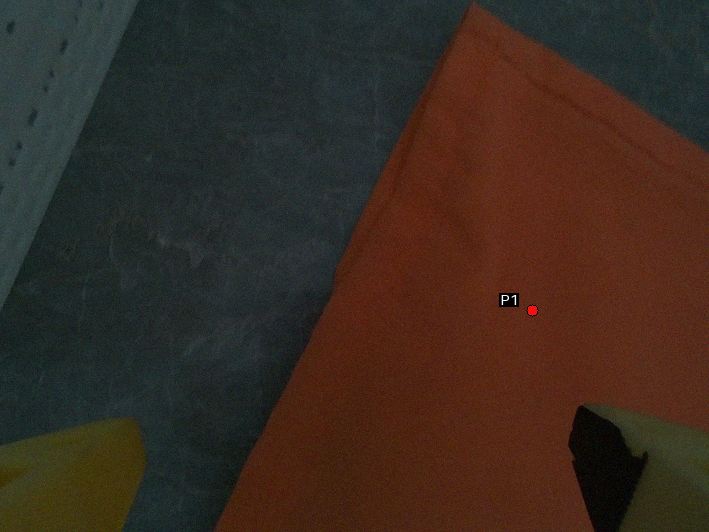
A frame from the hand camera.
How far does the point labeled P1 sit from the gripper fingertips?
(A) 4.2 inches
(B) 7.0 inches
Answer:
(A) 4.2 inches
